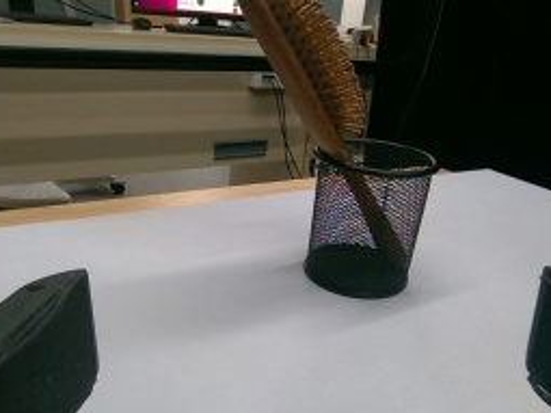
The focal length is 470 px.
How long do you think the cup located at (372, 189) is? 127 millimetres.
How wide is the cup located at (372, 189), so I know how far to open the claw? 75 millimetres.
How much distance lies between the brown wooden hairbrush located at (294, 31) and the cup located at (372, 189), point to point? 108 millimetres.
